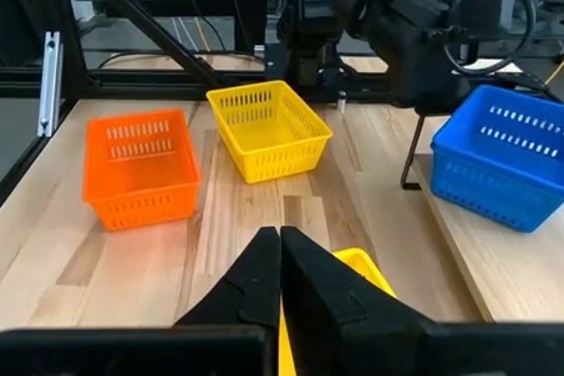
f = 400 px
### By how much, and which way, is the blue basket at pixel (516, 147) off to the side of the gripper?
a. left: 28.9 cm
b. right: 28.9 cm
b.

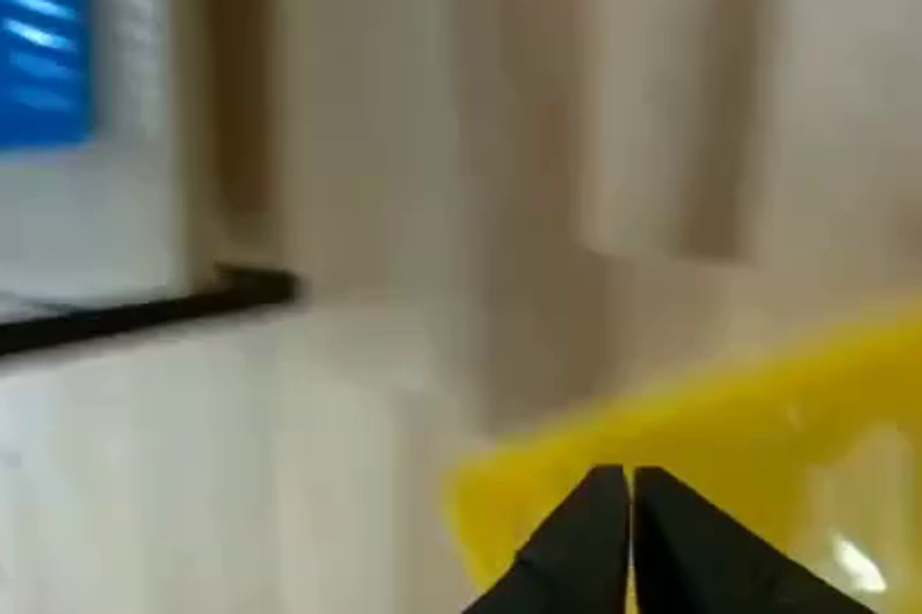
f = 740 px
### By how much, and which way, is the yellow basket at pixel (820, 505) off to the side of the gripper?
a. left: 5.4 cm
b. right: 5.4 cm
b.

